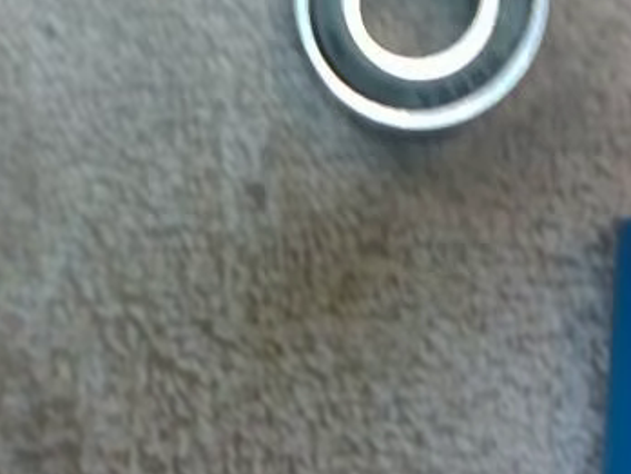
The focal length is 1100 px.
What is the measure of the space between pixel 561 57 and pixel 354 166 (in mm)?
28

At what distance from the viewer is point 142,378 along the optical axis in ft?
0.47

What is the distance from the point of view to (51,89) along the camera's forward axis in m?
0.14

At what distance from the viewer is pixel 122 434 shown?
14.3cm

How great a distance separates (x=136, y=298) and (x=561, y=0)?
0.210ft

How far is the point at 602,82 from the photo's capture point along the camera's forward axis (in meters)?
0.14

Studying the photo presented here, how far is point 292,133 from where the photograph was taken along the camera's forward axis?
0.459 ft

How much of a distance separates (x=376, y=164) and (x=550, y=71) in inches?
0.93

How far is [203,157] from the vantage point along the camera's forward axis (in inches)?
5.52

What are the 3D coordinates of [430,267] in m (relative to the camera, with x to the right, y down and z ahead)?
(0.015, 0.004, 0.141)

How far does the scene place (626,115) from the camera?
139 millimetres

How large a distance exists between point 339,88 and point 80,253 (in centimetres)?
3.9

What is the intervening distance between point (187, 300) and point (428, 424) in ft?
0.12

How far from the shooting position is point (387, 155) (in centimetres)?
13.9

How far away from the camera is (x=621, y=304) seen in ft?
0.43

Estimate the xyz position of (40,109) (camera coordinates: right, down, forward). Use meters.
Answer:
(-0.035, -0.016, 0.140)

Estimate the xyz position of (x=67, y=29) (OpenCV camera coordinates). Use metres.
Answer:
(-0.031, -0.026, 0.139)

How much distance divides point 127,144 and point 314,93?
0.02 m
